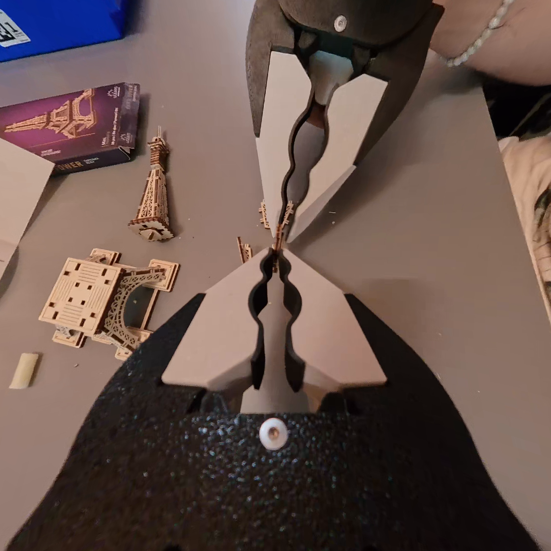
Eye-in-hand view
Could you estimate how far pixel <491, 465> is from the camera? 141 mm
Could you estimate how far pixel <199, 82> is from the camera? 262 mm
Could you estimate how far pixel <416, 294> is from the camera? 174 mm
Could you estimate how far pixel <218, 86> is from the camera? 257 mm
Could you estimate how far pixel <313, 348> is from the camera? 74 mm
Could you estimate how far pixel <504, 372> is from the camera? 154 mm
